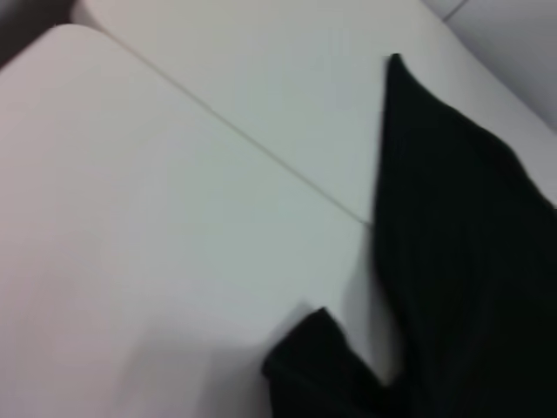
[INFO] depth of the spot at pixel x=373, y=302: 0.341 m.
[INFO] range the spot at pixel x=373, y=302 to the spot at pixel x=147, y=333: 0.163 m.
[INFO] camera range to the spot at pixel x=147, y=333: 0.229 m.
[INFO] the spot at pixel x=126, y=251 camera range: 0.245 m.
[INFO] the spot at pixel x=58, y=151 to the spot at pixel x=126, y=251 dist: 0.057 m.
